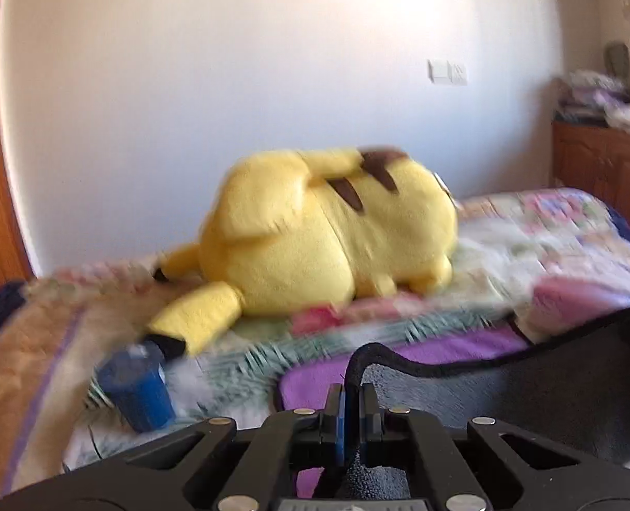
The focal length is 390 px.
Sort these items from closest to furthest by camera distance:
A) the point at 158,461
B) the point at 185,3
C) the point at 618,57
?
the point at 158,461 < the point at 185,3 < the point at 618,57

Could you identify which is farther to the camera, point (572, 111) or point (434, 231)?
point (572, 111)

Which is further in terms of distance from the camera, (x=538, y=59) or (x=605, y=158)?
(x=538, y=59)

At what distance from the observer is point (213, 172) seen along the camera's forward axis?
58.10 inches

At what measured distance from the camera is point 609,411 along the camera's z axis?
0.155 m

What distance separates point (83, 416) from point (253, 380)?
0.636 ft

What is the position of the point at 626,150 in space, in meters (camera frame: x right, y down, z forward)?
(1.205, -0.470, 1.121)

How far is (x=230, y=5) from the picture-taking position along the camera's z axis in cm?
124.2

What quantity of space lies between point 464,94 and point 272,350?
4.912 feet

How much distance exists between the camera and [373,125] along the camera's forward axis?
4.906ft

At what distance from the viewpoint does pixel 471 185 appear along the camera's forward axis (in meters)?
1.634

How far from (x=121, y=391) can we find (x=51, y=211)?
152.6cm

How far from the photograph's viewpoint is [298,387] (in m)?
0.356

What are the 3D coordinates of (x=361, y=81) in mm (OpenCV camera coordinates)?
(168, -701, 1424)

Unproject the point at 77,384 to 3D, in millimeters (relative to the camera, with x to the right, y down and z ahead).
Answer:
(-301, 148, 396)

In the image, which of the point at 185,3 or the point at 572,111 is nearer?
the point at 185,3

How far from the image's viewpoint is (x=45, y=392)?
371mm

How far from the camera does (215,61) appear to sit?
131.9 cm

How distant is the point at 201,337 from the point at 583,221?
0.866 metres

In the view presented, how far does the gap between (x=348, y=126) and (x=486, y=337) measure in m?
1.251

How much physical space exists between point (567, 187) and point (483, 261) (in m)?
1.315

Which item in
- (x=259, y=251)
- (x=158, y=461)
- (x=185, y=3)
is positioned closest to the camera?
(x=158, y=461)

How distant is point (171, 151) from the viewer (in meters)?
1.417
